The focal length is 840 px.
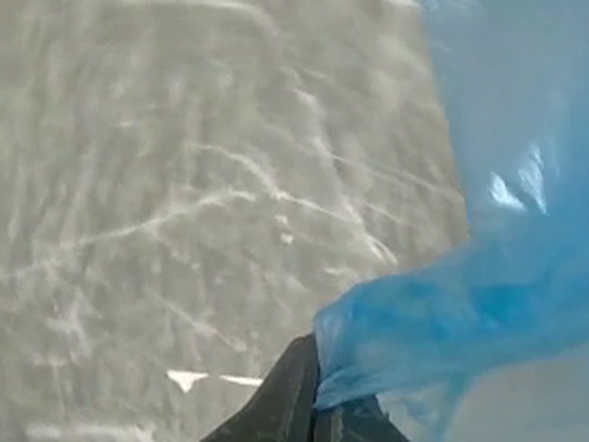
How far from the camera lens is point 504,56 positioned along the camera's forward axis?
361 millimetres

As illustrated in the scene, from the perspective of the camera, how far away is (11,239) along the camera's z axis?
53.7 centimetres

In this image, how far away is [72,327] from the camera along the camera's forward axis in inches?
19.18

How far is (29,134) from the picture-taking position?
54.8 cm

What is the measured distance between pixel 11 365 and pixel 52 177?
116 millimetres

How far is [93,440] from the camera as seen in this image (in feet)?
1.50

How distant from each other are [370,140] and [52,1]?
0.28 meters

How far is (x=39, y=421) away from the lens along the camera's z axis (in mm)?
488

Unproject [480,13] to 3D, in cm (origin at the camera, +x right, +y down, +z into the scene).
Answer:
(8.3, -9.1, 37.1)

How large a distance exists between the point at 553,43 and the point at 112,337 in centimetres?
27.5

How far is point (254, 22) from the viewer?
0.45 metres

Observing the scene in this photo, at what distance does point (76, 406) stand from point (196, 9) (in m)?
0.23

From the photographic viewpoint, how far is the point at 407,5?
39.7cm

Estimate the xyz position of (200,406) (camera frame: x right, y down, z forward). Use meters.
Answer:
(-0.046, 0.093, 0.419)

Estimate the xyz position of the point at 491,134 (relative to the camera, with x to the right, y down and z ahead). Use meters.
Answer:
(0.085, -0.037, 0.357)

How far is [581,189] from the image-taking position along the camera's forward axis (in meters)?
0.33

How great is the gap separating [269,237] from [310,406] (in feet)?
1.01
